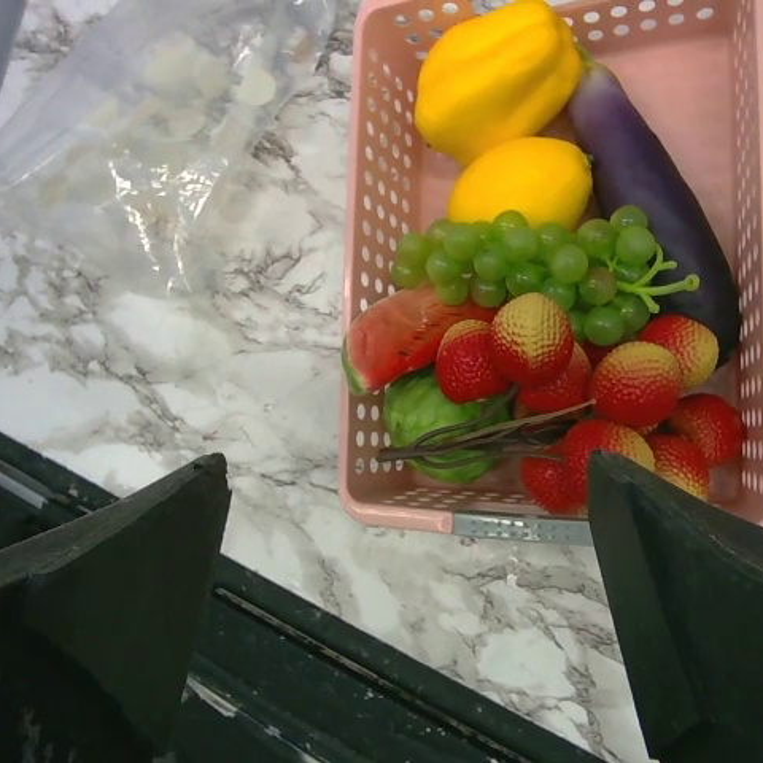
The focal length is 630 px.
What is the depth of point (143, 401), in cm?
49.7
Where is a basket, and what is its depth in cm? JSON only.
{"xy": [692, 62], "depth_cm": 36.0}
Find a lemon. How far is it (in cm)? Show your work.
Pixel: (533, 175)
Edges: (460, 177), (590, 185)
Size in the image = sqrt((590 - 460)^2 + (185 - 177)^2) = 130 px
Actual size: about 7.2 cm
Depth = focal length * actual size / size in the image = 630 * 7.2 / 130 = 34.9 cm
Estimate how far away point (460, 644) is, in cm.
38.6
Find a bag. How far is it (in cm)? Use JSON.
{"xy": [105, 167], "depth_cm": 53.5}
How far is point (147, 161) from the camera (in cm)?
51.7
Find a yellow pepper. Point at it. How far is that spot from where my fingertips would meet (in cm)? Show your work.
Where the fingertips would meet: at (409, 467), depth: about 14.9 cm
Yellow pepper: at (501, 72), depth: about 32.5 cm
Forward = object depth - fingertip depth = 32.5 - 14.9 = 17.6 cm
Right of the fingertips: about 4.1 cm
Down from the fingertips: about -18.4 cm
Straight-line distance = sqrt(forward^2 + right^2 + down^2) = sqrt(17.6^2 + 4.1^2 + (-18.4)^2) = 25.8 cm
